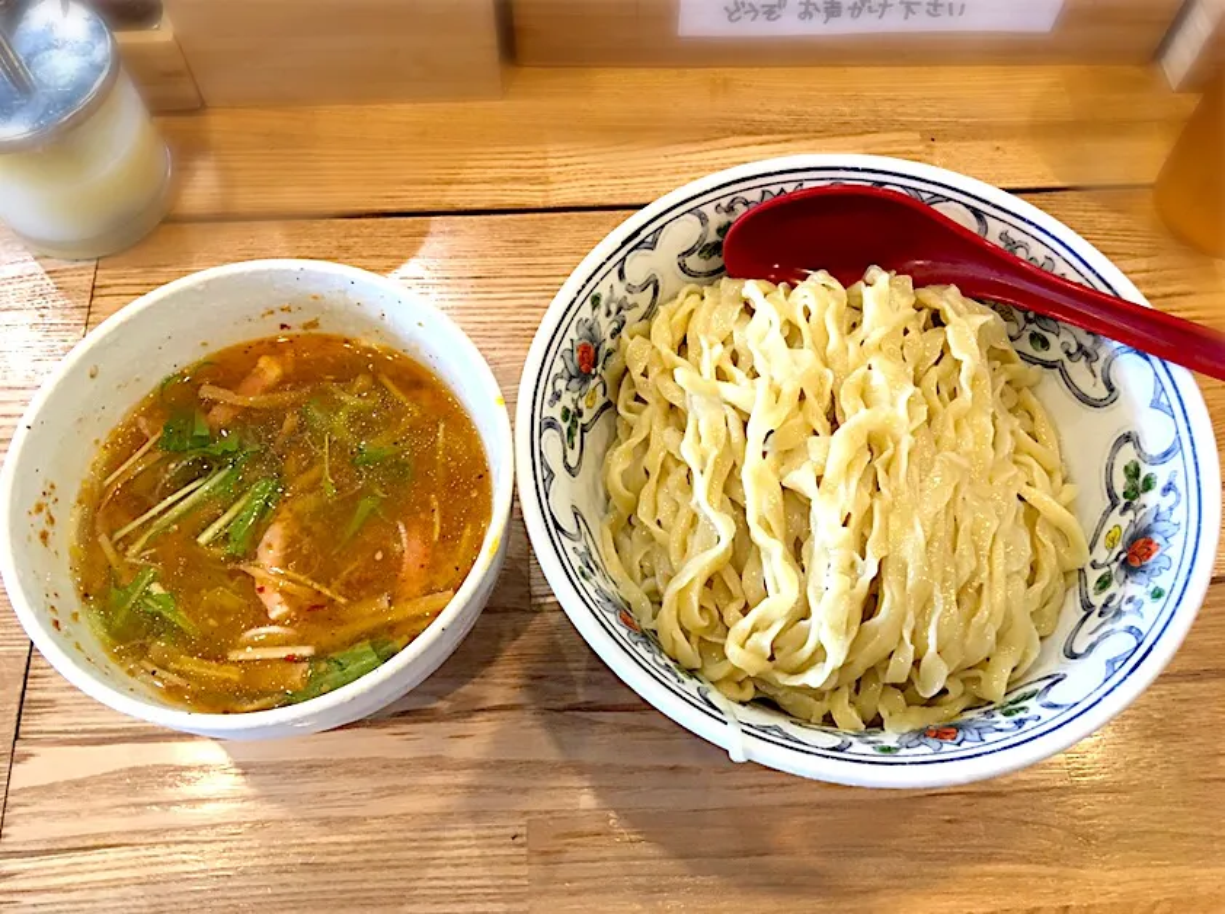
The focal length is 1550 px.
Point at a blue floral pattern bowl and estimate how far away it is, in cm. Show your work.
Position in the image: (1080, 389)
Edges: (527, 366), (1208, 581)
Span in pixels = sqrt((1208 - 527)^2 + (581 - 366)^2) = 714 px
Physical span ≈ 20.9 cm
Distance from the camera = focal length * physical span / span in pixels = 1550 * 20.9 / 714 = 45.4 cm
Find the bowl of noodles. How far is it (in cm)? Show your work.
Position in the image: (860, 494)
Edges: (523, 377), (1198, 604)
Span in pixels = sqrt((1198 - 523)^2 + (604 - 377)^2) = 712 px
Physical span ≈ 21.1 cm
Distance from the camera = focal length * physical span / span in pixels = 1550 * 21.1 / 712 = 45.9 cm
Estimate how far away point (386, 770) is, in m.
0.478
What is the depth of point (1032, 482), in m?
0.471
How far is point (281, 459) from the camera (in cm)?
46.9
